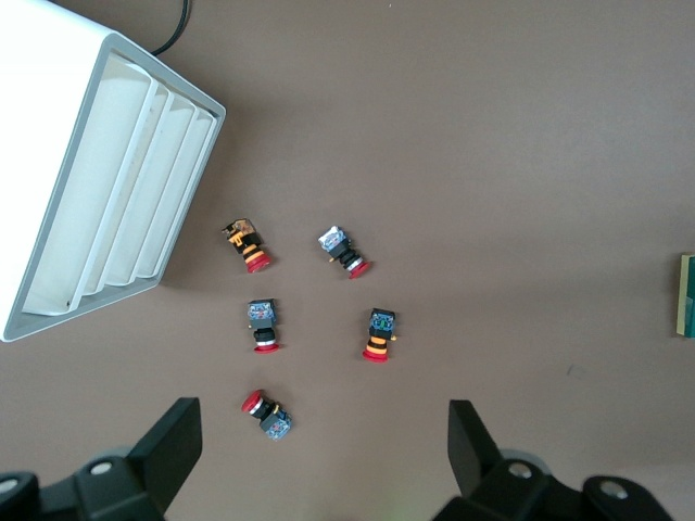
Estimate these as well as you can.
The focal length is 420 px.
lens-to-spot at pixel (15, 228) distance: 0.358 m.
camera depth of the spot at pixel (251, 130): 0.615 m.
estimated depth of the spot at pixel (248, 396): 0.675 m.
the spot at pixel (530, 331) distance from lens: 0.646 m.
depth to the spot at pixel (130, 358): 0.670 m.
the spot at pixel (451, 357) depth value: 0.656 m.
